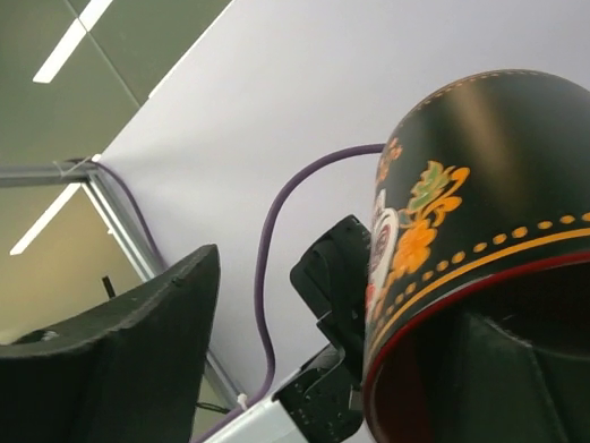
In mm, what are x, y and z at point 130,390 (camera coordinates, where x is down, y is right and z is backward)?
(30, -30, -82)

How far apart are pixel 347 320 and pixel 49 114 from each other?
134.5 cm

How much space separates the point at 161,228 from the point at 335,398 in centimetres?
58.1

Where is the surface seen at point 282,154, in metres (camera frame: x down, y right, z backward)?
(-0.105, -0.020, -0.691)

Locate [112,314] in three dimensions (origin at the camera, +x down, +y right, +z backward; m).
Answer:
(0.019, -0.037, -0.091)

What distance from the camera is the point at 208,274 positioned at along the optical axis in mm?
136

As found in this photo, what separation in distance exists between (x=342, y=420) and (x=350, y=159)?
0.398 metres

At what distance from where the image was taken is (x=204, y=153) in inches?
29.64

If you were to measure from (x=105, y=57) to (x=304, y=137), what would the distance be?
775mm

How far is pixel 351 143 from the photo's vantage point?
0.641 meters

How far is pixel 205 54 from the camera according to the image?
28.37 inches

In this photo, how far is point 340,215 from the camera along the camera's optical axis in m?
0.660

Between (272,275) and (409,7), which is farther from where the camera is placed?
(272,275)

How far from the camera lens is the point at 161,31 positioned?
110.3 cm

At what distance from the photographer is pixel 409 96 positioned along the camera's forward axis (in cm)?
59.7

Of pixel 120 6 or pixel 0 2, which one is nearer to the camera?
pixel 120 6

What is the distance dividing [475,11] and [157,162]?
1.844 feet

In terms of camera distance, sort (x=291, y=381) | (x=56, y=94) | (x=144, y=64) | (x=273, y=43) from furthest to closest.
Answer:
(x=56, y=94) → (x=144, y=64) → (x=273, y=43) → (x=291, y=381)

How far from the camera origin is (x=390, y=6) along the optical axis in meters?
0.588

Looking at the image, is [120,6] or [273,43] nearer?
[273,43]

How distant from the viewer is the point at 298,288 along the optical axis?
340mm

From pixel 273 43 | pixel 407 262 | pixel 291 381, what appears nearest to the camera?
pixel 407 262

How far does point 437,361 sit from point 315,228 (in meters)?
0.573
